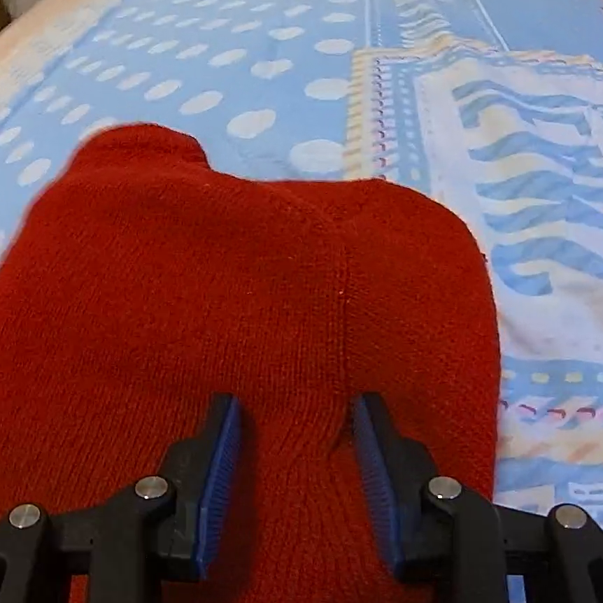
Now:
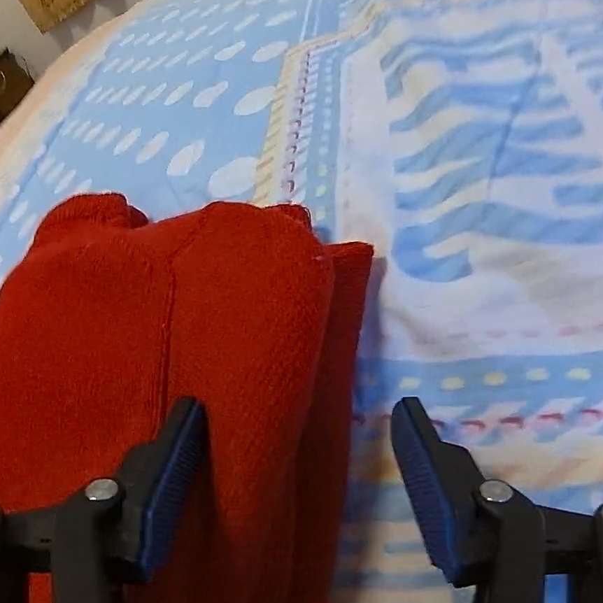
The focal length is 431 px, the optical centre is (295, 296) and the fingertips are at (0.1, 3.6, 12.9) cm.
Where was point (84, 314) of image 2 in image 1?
[191, 261]
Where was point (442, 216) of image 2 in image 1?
[524, 242]
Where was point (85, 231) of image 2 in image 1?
[168, 165]
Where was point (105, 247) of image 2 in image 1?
[224, 190]
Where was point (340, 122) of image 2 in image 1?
[423, 135]
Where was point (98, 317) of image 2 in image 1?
[220, 268]
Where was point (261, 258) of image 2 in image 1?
[452, 249]
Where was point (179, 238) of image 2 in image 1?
[339, 205]
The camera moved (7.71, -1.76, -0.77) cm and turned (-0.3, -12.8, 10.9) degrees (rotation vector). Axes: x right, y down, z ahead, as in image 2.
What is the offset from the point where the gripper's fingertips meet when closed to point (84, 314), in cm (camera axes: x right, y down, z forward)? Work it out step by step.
Match in image 1: (191, 261)
Lens distortion: too large to triangulate
Estimated depth: about 15.5 cm
Right of the camera: about -8.3 cm
Down from the camera: about 0.7 cm
From the fingertips = (right, down, depth) - fingertips = (-8.3, 0.7, 15.5) - (0.1, 3.6, 12.9) = (-8.4, -2.9, 2.6) cm
Between the fingers? no
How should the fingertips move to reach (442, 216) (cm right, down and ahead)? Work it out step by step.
Match in image 1: (524, 242)
Lens distortion: too large to triangulate
Estimated depth: about 15.3 cm
Right of the camera: about 5.5 cm
Down from the camera: about -3.0 cm
From the fingertips = (right, down, depth) - fingertips = (5.5, -3.0, 15.3) - (0.1, 3.6, 12.9) = (5.4, -6.6, 2.4) cm
Between the fingers? no
